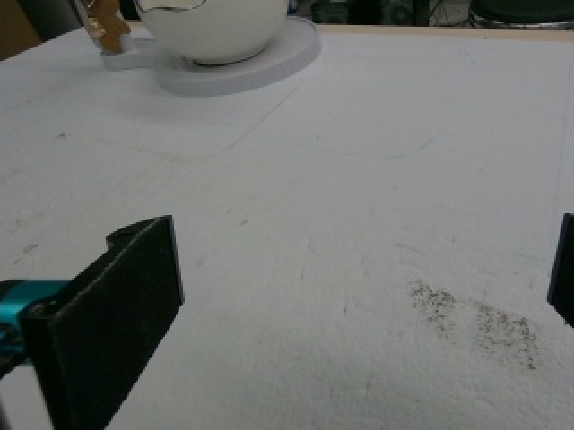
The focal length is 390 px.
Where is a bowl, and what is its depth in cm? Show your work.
Position in the image: (216, 31)
Edge pixels: (151, 33), (277, 33)
Apparent size = 277 − 151 = 126 px
Real size ≈ 10.7 cm
Depth = focal length × real size / apparent size = 390 × 10.7 / 126 = 33.1 cm
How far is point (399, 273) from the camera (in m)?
0.17
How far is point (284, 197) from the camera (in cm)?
22.5
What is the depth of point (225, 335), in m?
0.16
